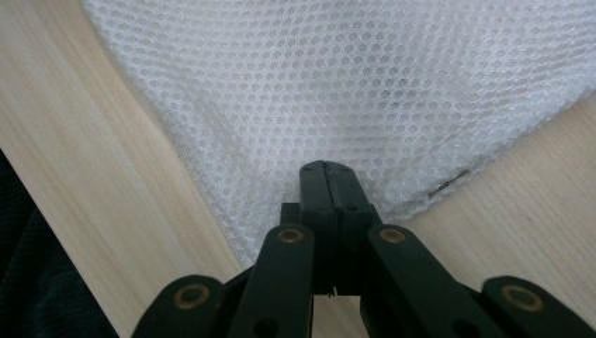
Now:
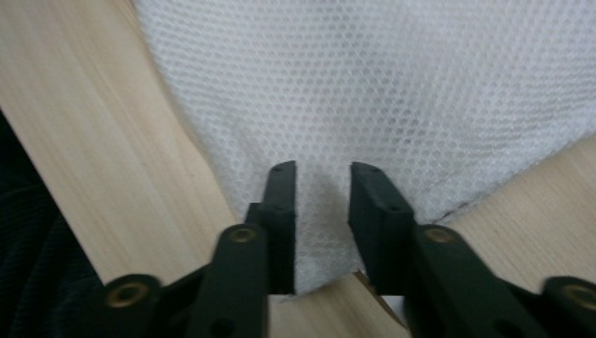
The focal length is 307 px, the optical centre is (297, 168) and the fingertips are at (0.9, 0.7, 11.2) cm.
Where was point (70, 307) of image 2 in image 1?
[54, 304]
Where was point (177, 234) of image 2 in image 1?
[164, 223]
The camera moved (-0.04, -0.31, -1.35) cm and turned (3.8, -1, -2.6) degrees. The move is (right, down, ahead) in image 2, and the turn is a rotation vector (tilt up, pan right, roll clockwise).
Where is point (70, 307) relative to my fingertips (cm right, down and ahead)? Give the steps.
Match in image 1: (54, 304)
Lens distortion: small
Without the rotation = (54, 304) rotated by (-3.8, 1, 2.6) degrees = (49, 316)
Parallax in x = 49 - 70 = -21 px
Pixels from centre = 49 - 297 = -248 px
Depth = (focal length * move right - pixels from centre * move ahead) / parallax = (307 * (-0.04) - (-248) * (-1.35)) / (-21) = (-12.28 - 334.8) / (-21) = -347.08 / (-21) = 16.5 cm
Right of the camera ≈ -12.3 cm
Down from the camera ≈ 7.6 cm
From the fingertips = (right, down, depth) - fingertips = (-12.3, 7.6, 16.5) - (0.9, 0.7, 11.2) = (-13.2, 6.9, 5.3) cm
Is that point where the fingertips would close? no
